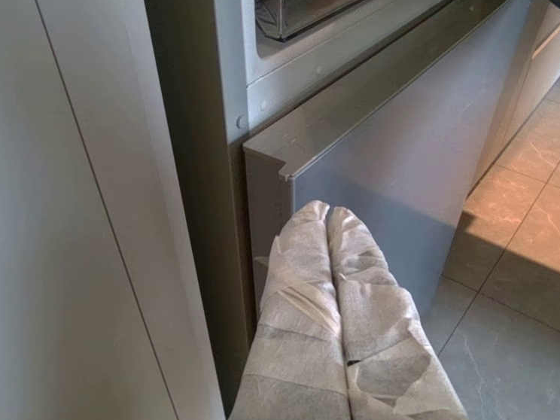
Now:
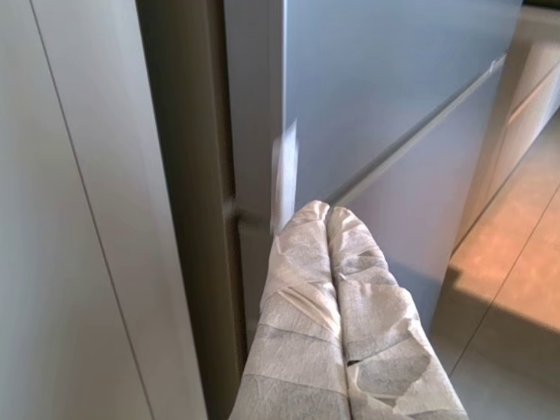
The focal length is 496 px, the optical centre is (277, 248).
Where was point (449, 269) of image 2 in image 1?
[463, 214]
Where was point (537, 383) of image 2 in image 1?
[549, 329]
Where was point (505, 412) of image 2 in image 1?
[515, 357]
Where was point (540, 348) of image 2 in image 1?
[554, 294]
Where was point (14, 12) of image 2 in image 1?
out of view
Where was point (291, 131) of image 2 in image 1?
moved
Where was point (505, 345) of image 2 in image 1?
[517, 291]
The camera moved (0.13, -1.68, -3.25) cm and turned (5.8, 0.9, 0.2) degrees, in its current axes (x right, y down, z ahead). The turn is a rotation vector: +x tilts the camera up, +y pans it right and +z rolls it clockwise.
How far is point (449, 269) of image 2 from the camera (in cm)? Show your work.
In image 1: (463, 214)
Lens distortion: small
With the camera's turn undone = (463, 214) rotated by (-5.8, -0.9, -0.2) degrees = (454, 264)
Parallax in x = 454 − 449 = 5 px, too small to triangulate
Depth ≈ 153.4 cm
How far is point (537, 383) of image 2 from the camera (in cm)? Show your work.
In image 1: (549, 329)
Lens distortion: small
With the camera's turn undone = (549, 329) rotated by (-5.8, -0.9, -0.2) degrees = (545, 380)
Parallax in x = 545 − 537 = 8 px, too small to triangulate
Depth ≈ 122.2 cm
